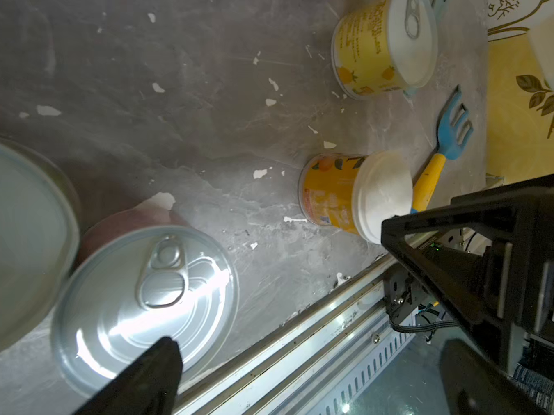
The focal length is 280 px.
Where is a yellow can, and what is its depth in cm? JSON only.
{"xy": [384, 40], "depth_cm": 21.3}
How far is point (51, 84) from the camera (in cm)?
14.1
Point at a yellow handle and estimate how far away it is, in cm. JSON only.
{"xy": [428, 180], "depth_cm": 35.6}
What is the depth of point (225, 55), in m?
0.20
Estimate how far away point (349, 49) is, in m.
0.24
